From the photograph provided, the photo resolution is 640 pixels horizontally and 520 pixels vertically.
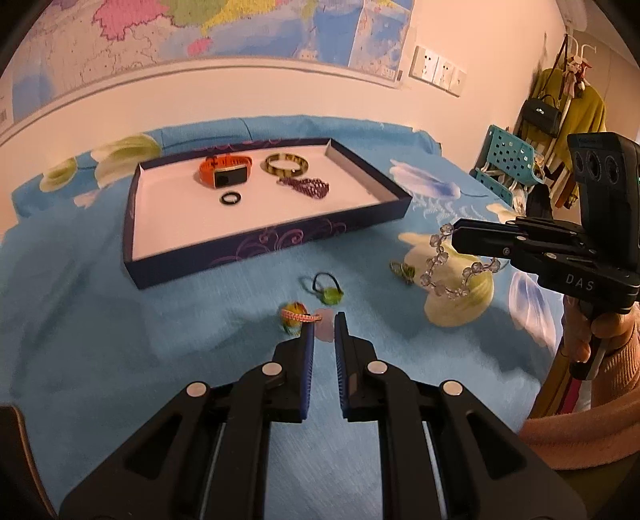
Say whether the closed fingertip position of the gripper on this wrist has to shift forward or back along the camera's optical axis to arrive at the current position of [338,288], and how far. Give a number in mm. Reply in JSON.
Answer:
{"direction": "forward", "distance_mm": 56}

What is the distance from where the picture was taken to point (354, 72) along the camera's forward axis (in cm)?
38.4

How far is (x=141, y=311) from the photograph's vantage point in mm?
143

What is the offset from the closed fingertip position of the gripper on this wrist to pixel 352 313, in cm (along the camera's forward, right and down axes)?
(5.3, 2.3, 0.7)

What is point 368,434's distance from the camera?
0.394 feet

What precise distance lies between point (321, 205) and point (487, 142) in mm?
972

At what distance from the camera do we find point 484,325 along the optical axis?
19.3cm

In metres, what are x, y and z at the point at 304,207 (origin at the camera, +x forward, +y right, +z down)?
(0.265, -0.019, -0.055)

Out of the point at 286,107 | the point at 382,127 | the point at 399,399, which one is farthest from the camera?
the point at 382,127

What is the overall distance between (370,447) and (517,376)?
158 millimetres

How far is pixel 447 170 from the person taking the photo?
0.480 m

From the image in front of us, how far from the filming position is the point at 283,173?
301 millimetres

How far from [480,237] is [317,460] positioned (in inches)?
6.67

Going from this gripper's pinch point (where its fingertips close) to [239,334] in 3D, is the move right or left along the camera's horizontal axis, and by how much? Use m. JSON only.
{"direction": "left", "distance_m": 0.055}

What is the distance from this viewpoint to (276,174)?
30.2cm

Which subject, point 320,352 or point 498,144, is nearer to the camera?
point 320,352

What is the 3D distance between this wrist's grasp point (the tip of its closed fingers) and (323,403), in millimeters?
54

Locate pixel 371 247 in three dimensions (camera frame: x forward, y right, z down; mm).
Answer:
(242, 49, -11)

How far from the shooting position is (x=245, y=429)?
51mm

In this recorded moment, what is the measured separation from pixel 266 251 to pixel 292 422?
0.511ft

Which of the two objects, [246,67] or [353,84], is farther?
[353,84]

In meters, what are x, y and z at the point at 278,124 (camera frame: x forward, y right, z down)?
(0.378, -0.076, -0.231)

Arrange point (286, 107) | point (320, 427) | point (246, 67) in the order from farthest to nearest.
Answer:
1. point (286, 107)
2. point (246, 67)
3. point (320, 427)

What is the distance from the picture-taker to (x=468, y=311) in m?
0.203

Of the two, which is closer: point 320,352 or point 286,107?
point 320,352

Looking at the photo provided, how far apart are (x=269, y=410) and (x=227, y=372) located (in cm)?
8.3

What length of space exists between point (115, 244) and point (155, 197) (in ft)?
0.262
